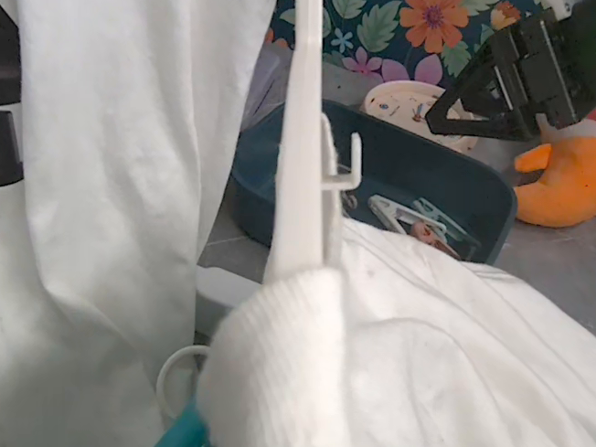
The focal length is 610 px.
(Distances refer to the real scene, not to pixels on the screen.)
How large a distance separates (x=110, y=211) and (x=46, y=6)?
0.117 m

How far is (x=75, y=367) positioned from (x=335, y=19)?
0.612 m

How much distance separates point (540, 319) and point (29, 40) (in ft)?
0.995

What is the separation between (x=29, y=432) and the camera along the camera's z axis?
1.157 feet

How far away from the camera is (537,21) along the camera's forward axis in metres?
0.361

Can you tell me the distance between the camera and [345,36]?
2.808 ft

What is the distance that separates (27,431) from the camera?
35.1cm

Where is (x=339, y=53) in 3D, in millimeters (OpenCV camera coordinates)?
(58, -224, 875)

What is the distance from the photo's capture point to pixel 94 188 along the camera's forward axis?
0.369 meters

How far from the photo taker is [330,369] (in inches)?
3.25

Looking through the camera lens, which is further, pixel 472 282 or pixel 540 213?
pixel 540 213

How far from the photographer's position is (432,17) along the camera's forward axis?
2.597ft

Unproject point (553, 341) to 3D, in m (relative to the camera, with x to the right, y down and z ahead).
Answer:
(0.138, 0.060, 0.329)

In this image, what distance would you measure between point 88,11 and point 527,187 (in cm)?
44.9

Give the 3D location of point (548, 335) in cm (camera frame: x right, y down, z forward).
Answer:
(13.6, 5.7, 33.0)

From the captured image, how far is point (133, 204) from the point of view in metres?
0.385

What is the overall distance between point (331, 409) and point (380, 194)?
55.1 cm

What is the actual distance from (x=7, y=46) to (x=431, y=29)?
23.29 inches

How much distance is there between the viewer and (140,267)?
0.400m
